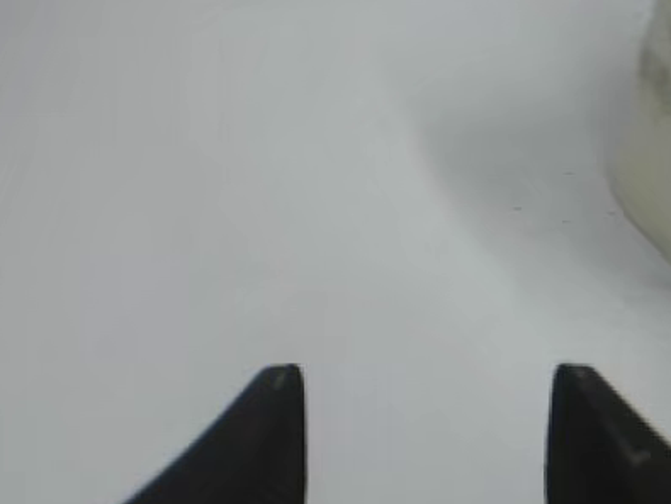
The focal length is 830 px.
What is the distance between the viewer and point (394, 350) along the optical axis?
0.42 meters

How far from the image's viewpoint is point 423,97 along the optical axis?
53.8 cm

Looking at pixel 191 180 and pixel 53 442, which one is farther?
pixel 191 180

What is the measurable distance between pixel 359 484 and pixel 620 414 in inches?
11.52

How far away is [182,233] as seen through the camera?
479 mm

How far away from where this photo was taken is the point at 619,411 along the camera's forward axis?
0.10 meters

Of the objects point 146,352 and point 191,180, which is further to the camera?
point 191,180

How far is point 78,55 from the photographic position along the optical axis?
1.927ft

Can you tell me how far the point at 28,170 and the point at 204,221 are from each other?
120mm

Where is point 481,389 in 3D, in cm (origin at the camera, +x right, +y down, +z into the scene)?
(7.1, 6.6, 40.4)

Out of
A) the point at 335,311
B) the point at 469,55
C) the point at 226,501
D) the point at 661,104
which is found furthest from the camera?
the point at 469,55

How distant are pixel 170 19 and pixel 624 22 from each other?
1.067 ft

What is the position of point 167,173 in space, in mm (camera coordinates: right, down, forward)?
(-100, -47, 510)

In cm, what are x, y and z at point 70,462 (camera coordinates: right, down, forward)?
(-11.9, 9.4, 39.9)

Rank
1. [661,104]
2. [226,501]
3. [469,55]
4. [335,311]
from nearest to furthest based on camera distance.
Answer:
[226,501], [661,104], [335,311], [469,55]

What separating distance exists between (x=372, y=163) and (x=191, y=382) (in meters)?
0.17

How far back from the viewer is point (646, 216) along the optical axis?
43.2 cm

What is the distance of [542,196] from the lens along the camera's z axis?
477 millimetres

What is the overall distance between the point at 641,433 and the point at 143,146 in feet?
1.53

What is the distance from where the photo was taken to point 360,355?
16.55 inches

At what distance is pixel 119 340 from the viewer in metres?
0.44
